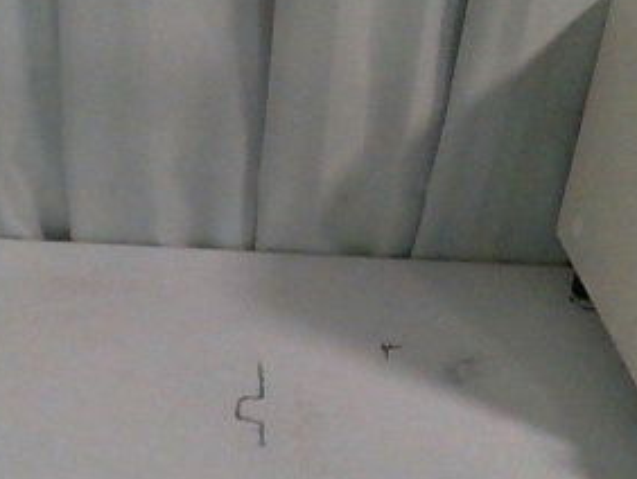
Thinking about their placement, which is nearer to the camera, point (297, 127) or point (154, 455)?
point (154, 455)

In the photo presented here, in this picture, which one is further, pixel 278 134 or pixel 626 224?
pixel 278 134

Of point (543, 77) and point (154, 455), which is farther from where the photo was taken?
point (543, 77)

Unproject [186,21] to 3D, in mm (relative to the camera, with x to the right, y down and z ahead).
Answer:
(-81, -132, 543)

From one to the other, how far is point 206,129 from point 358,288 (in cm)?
14.5

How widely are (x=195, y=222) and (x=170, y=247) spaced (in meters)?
0.026

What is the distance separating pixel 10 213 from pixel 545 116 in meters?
0.360

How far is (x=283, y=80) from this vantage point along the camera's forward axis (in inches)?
22.10

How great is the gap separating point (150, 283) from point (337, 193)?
5.47 inches

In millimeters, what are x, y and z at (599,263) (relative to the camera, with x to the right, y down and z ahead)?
(164, 14, 552)

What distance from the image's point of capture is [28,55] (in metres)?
0.555

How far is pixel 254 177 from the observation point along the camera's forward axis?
23.85 inches

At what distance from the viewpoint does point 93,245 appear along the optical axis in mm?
620

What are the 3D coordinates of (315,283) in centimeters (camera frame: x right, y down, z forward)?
(-0.3, 2.9, 60.6)

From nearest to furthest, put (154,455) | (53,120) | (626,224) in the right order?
(154,455), (626,224), (53,120)

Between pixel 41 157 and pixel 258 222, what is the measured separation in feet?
0.505

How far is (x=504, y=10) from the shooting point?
54.6 cm

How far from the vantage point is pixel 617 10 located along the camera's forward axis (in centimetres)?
54.3

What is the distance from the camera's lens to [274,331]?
55.6 cm

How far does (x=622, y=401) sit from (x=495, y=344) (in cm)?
7.9

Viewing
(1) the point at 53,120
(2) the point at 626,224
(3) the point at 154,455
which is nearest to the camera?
(3) the point at 154,455

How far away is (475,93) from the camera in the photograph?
1.887ft

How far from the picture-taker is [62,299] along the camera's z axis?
1.837 feet
